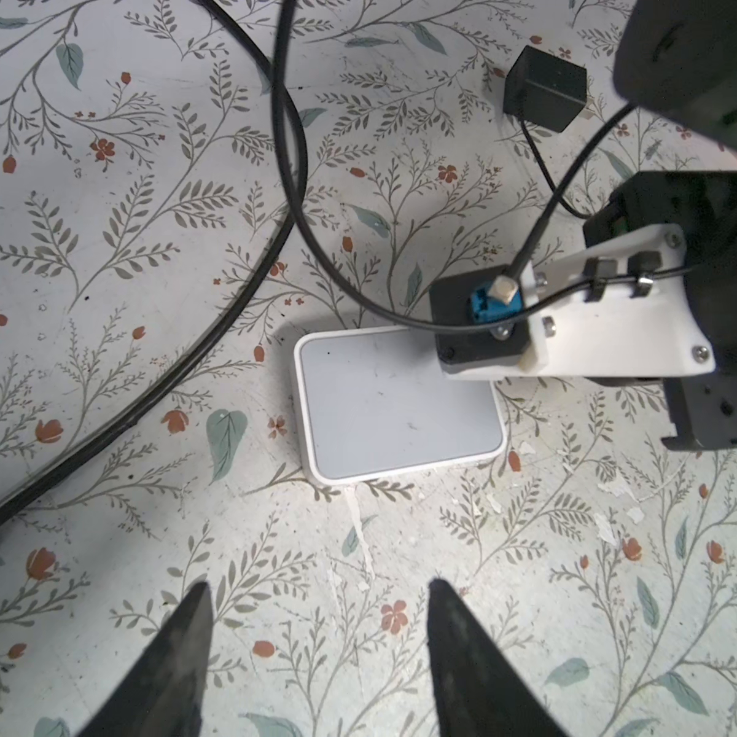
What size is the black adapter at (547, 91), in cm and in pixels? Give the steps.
True size ≈ 5.6 cm
Endpoints: (507, 75), (584, 106)
Size in pixels = sqrt((584 - 507)^2 + (106 - 75)^2) = 83 px
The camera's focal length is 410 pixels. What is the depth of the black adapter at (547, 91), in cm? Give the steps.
Depth = focal length * true size / size in pixels = 410 * 5.6 / 83 = 27.7 cm
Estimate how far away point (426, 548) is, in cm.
21.1
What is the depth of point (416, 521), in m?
0.214
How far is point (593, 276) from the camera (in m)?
0.148
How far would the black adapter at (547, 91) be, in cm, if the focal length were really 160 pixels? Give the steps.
Depth = focal length * true size / size in pixels = 160 * 5.6 / 83 = 10.8 cm
